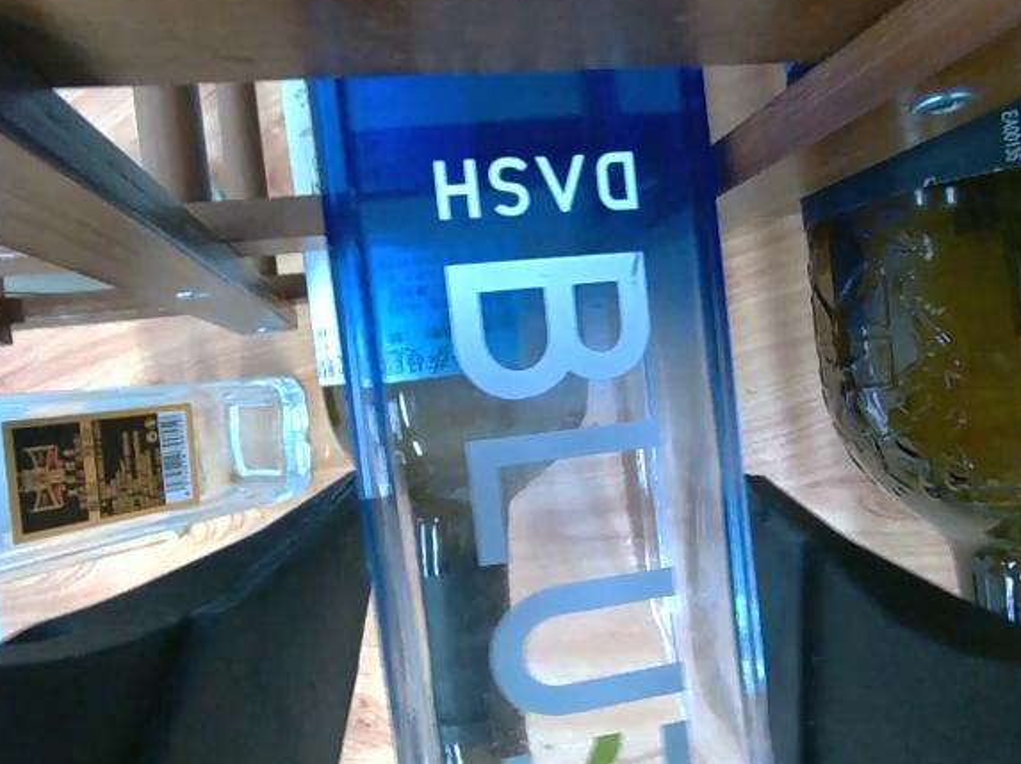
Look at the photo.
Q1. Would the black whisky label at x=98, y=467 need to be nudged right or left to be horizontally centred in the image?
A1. right

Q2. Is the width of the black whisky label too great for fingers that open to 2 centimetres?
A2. yes

